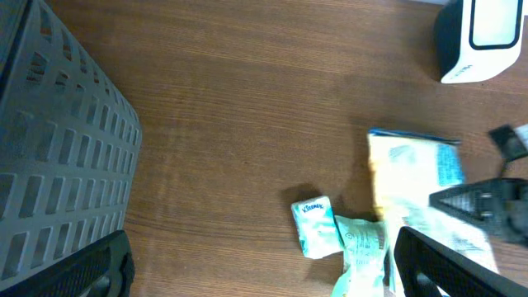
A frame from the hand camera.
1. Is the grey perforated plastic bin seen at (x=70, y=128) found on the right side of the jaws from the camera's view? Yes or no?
no
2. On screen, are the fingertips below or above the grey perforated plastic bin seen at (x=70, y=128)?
below
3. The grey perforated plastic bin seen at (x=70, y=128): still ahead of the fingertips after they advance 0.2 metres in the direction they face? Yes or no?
no
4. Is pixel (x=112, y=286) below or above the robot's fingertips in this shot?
below
